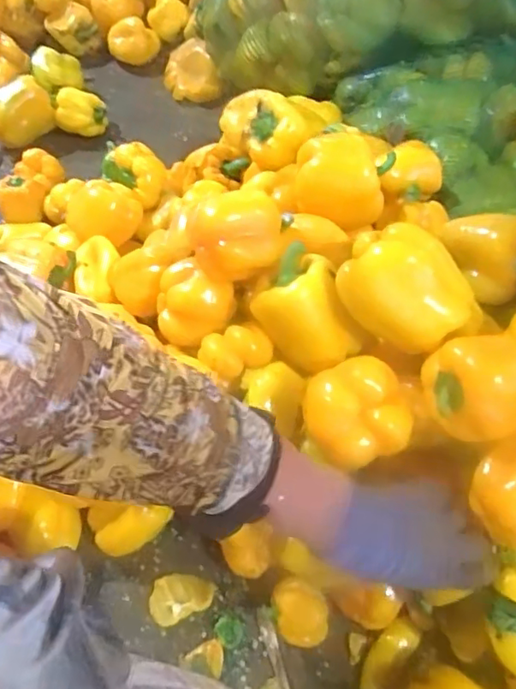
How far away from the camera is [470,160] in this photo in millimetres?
606

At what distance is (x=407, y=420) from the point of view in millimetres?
426

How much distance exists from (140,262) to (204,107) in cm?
51.3

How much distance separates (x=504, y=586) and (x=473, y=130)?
50.3 cm

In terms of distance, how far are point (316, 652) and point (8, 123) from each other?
0.900m

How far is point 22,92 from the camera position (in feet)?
3.056

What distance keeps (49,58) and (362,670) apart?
3.333 feet

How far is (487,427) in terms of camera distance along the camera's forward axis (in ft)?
1.293

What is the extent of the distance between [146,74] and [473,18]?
0.630m

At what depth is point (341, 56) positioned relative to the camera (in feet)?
2.490

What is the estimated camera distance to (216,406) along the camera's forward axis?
325 millimetres

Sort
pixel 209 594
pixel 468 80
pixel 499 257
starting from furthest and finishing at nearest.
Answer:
pixel 468 80, pixel 209 594, pixel 499 257

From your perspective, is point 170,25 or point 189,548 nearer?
point 189,548

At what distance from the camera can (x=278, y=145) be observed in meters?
0.623

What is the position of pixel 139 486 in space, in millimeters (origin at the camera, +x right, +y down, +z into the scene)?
(-67, 81, 322)

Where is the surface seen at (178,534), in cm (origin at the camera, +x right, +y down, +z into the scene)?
(-8.2, 19.8, 58.6)

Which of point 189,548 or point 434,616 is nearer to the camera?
point 434,616

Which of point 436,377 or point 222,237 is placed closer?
point 436,377

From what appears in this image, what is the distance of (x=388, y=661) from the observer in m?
0.498

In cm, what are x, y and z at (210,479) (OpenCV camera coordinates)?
(-2.7, 7.8, 32.4)

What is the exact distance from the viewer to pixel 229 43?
882mm

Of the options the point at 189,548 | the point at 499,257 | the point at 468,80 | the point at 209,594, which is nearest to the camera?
the point at 499,257

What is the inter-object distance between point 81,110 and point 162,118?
0.425 ft
